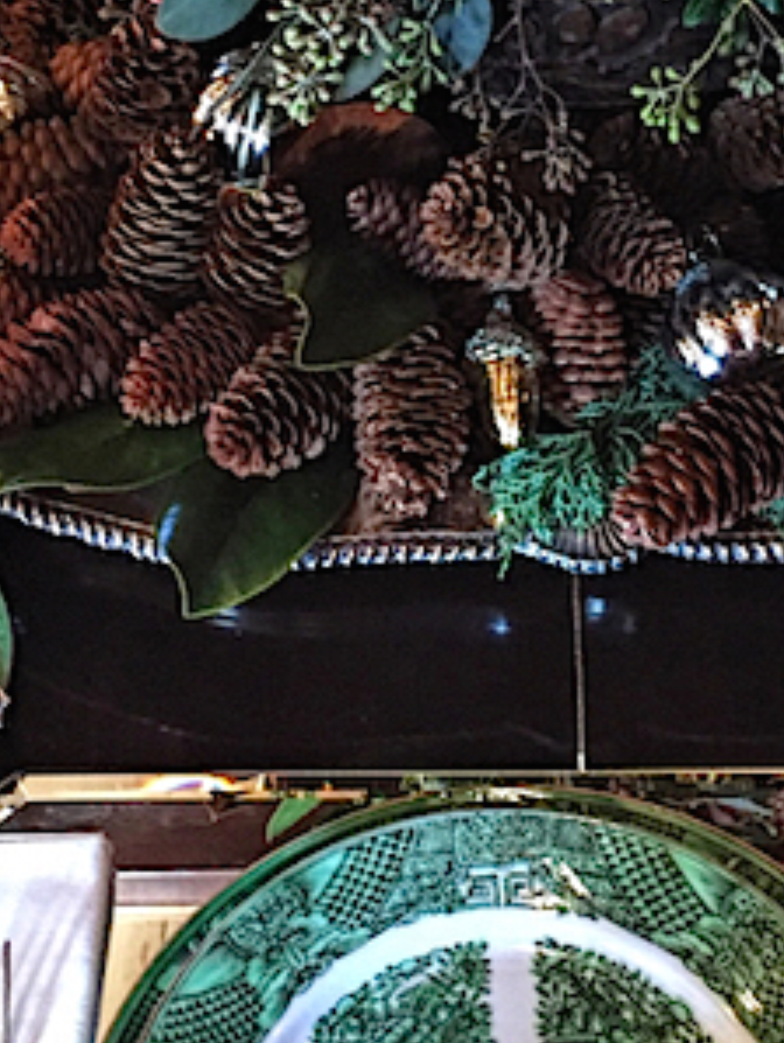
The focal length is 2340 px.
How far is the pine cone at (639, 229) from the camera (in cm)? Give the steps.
Opposite edges: (583, 193), (680, 285)
Actual span ≈ 5.1 cm
Apparent span = √((680 - 583)² + (285 - 193)²) = 134 px
Distance from the camera = focal length × actual span / apparent span = 2340 × 5.1 / 134 = 89.1 cm
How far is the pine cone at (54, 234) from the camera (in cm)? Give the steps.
Opposite edges: (0, 234), (103, 233)
Actual span ≈ 3.9 cm
Apparent span = √((103 - 0)² + (234 - 233)²) = 103 px
Distance from the camera = focal length × actual span / apparent span = 2340 × 3.9 / 103 = 88.6 cm
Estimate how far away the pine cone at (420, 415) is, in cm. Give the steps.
Opposite edges: (411, 337), (420, 520)
Actual span ≈ 6.2 cm
Apparent span = √((420 - 411)² + (520 - 337)²) = 183 px
Distance from the camera = focal length × actual span / apparent span = 2340 × 6.2 / 183 = 79.3 cm
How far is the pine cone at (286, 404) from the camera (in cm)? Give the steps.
Opposite edges: (207, 416), (349, 415)
Actual span ≈ 4.8 cm
Apparent span = √((349 - 207)² + (416 - 415)²) = 142 px
Distance from the camera = focal length × actual span / apparent span = 2340 × 4.8 / 142 = 79.1 cm
